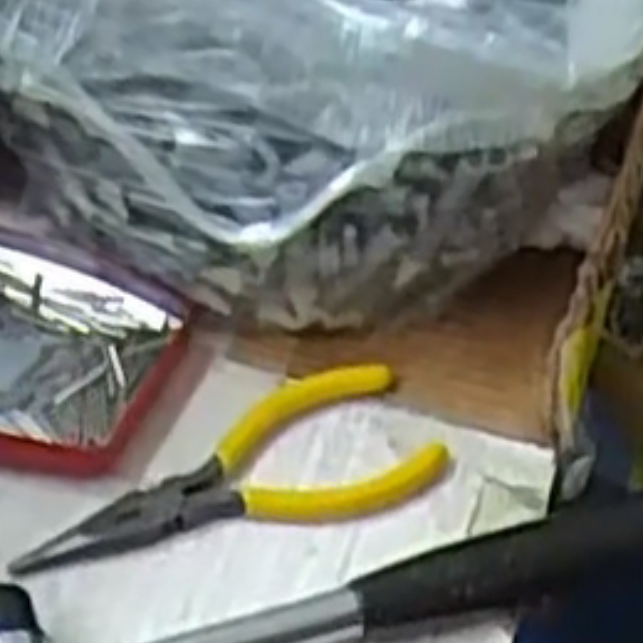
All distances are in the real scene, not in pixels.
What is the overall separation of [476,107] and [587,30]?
4.0cm

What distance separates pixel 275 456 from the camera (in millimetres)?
471

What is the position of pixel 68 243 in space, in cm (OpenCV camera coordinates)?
(-8.4, -2.6, 50.9)

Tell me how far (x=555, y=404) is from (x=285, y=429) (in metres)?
0.08

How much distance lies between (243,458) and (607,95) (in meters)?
0.16

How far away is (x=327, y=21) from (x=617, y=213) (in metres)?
0.12

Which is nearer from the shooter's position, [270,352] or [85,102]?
[85,102]

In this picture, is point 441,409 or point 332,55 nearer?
point 332,55

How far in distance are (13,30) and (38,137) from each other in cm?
4.4

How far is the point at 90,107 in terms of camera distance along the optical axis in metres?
0.46

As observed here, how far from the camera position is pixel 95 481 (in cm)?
45.4

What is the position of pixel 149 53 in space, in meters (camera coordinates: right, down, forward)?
(-0.052, -0.081, 0.459)

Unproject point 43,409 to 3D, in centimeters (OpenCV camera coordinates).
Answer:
(-8.5, 2.7, 47.3)

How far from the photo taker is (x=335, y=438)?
1.567ft

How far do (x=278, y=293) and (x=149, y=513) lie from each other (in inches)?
3.35

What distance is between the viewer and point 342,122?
0.46 m

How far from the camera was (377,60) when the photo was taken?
1.449 feet

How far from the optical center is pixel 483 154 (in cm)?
46.2

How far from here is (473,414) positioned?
49.2 cm

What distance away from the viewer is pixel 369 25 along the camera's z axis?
17.25 inches
